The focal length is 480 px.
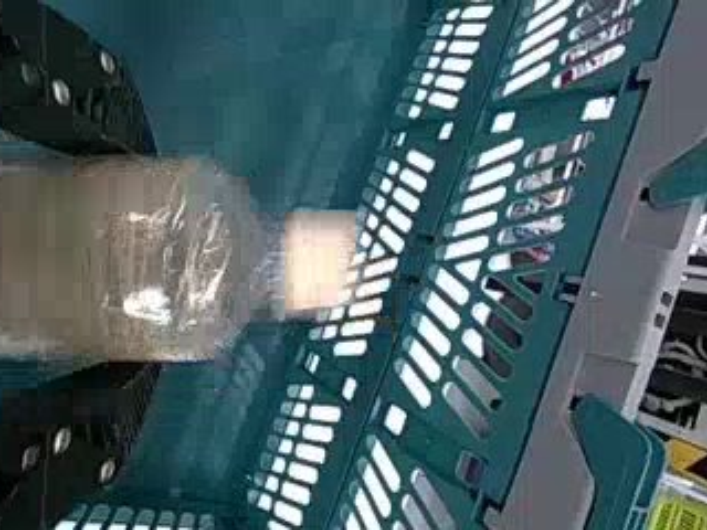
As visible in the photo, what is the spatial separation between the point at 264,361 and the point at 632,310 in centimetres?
24.2

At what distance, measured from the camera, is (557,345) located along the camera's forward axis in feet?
0.628

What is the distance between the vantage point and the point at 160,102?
11.37 inches

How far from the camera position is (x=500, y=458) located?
7.66 inches

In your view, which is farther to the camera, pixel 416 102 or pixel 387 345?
pixel 416 102

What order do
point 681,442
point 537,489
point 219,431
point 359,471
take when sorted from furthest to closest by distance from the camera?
point 681,442, point 219,431, point 359,471, point 537,489

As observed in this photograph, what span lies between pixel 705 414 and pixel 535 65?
1.864 metres

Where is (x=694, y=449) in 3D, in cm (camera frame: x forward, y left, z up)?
(161.4, -112.5, -60.9)

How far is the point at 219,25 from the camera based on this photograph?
0.987 ft

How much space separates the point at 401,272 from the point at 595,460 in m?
0.146

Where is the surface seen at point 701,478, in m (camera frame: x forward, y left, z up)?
(1.490, -1.058, -0.649)

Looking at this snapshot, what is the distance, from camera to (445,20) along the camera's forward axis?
0.351 meters

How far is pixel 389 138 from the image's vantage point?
36.2 cm

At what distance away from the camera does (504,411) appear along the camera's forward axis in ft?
0.656

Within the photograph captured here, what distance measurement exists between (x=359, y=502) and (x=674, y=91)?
237 millimetres

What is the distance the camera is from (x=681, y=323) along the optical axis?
1.061m

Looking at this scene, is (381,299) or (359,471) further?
(381,299)

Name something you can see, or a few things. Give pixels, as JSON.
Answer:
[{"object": "beige-capped bottle", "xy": [135, 259]}]
